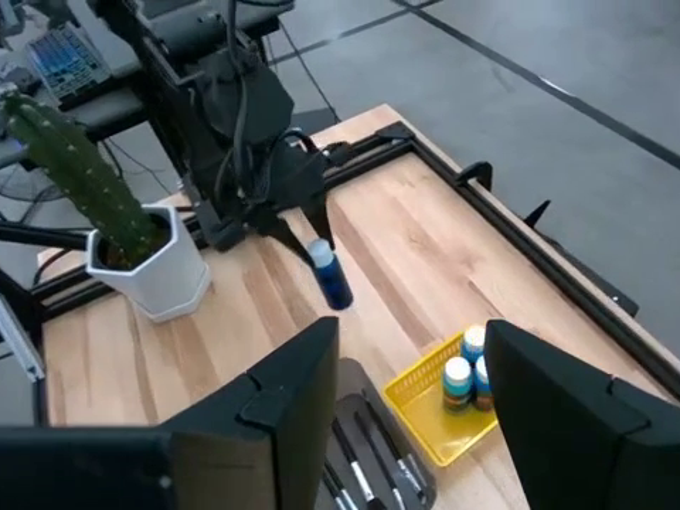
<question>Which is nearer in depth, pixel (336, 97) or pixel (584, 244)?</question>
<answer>pixel (584, 244)</answer>
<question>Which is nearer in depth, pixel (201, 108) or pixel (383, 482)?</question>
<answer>pixel (201, 108)</answer>
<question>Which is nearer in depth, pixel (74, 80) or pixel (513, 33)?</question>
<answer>pixel (74, 80)</answer>
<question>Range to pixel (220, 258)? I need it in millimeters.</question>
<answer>818 mm</answer>
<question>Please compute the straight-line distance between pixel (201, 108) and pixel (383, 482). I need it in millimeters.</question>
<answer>448 mm</answer>
